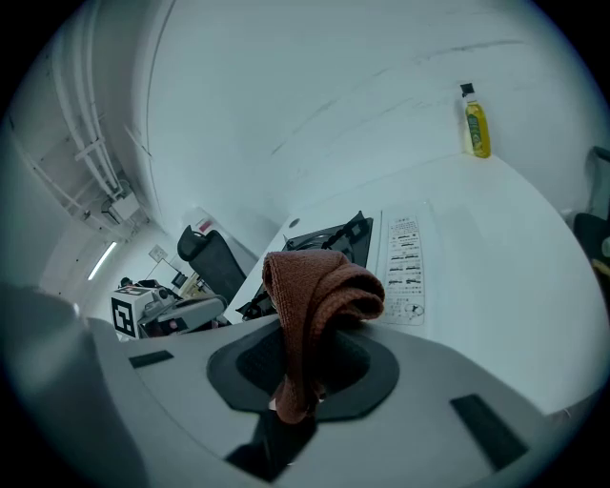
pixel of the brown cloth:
[323, 291]
